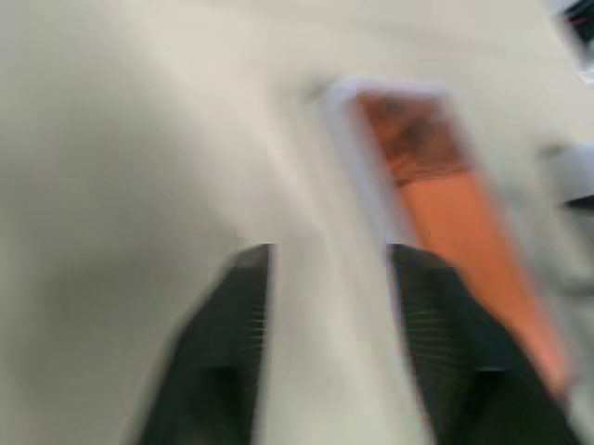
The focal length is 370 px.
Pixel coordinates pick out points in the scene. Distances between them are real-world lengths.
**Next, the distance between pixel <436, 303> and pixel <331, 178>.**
10.3 cm.

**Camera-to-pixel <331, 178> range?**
16.9 cm.

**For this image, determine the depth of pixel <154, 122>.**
12.8 cm.

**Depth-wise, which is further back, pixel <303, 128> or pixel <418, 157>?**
Pixel <418, 157>.

